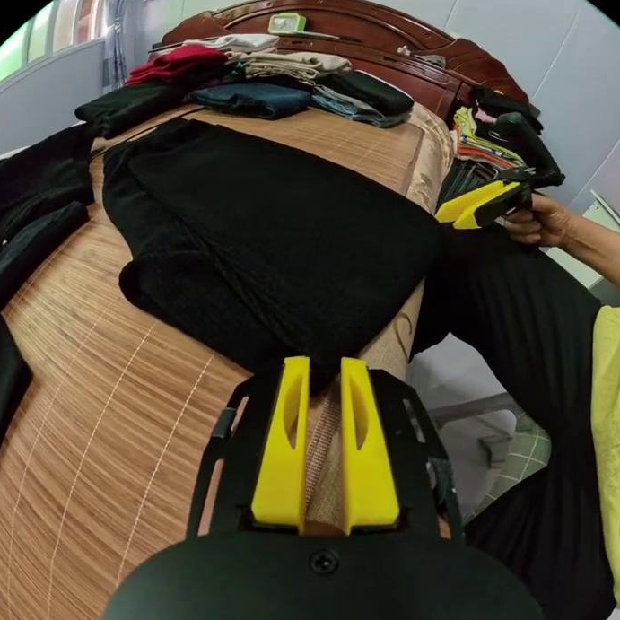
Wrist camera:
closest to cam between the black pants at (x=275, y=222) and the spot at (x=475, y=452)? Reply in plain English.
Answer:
The black pants at (x=275, y=222) is nearer the lens.
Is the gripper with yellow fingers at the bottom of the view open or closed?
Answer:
The gripper is open, with a gap between its yellow fingers.
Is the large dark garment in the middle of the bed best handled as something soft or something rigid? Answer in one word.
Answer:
Soft
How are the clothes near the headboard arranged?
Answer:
Folded and stacked in piles
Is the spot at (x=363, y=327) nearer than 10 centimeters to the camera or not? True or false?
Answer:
false
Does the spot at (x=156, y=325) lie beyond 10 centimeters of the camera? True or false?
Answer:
true
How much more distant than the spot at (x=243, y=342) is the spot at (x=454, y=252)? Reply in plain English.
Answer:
25.6 centimeters, approximately.
